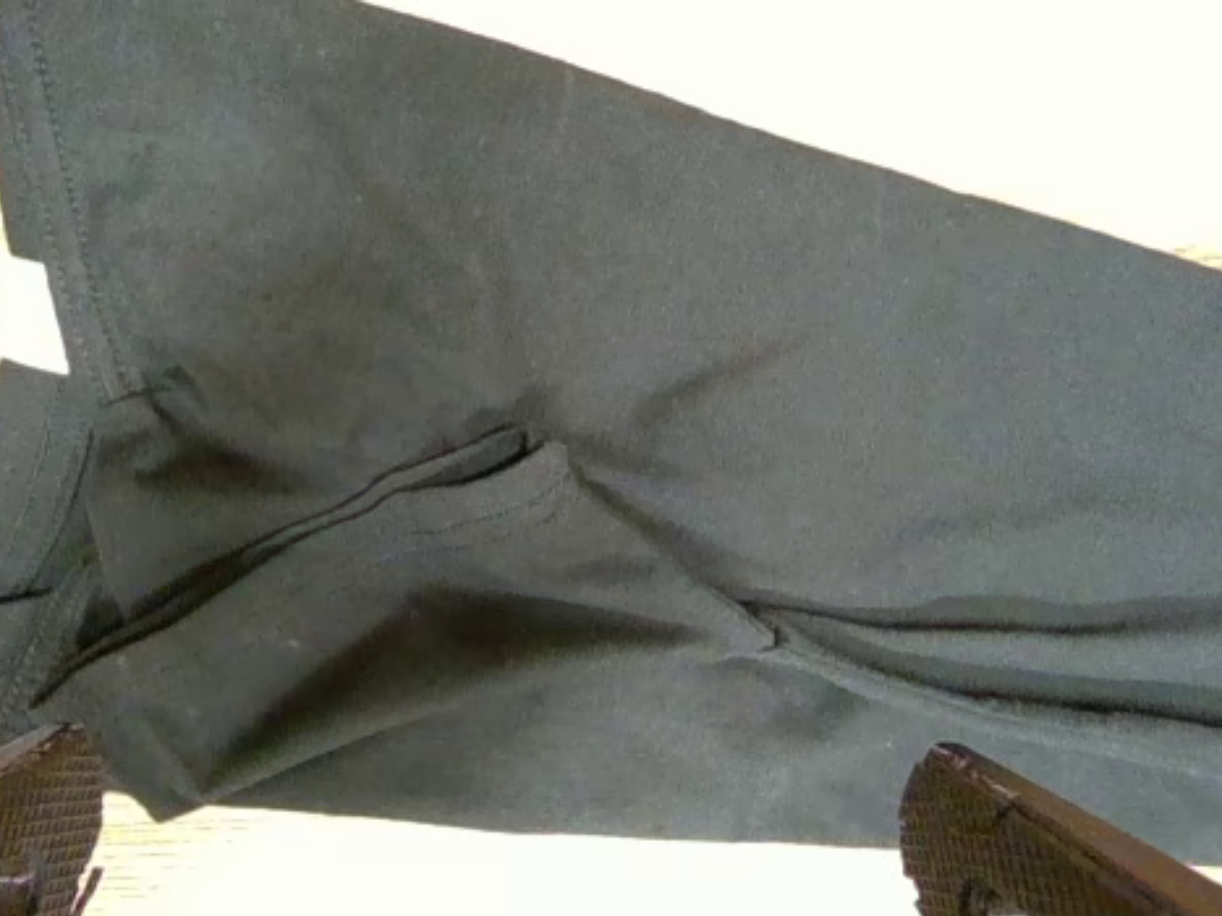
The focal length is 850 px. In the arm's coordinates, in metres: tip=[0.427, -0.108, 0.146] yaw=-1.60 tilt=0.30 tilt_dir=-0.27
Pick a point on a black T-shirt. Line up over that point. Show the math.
Black T-shirt: pixel (624, 467)
Going straight down, the gripper lands at: (466, 501)
Gap right in the picture ≈ 0.046 m
Gap up in the picture ≈ 0.009 m
Picture right, in the arm's axes = (cos(yaw), sin(yaw)) = (cos(-1.60), sin(-1.60)) = (-0.029, -1.000)
Picture up, in the arm's axes = (-sin(yaw), cos(yaw)) = (1.000, -0.029)
Move = gap right × picture right + gap up × picture up = 0.046 × (-0.029, -1.000) + 0.009 × (1.000, -0.029) = (0.008, -0.046) m
Target = tip + move = (0.427, -0.108) + (0.008, -0.046) = (0.435, -0.154) m
Length of the move = √(0.008² + (-0.046)²) = 0.047 m
Lined up already (within 0.02 m)? 0.047 ≥ 0.02, so no
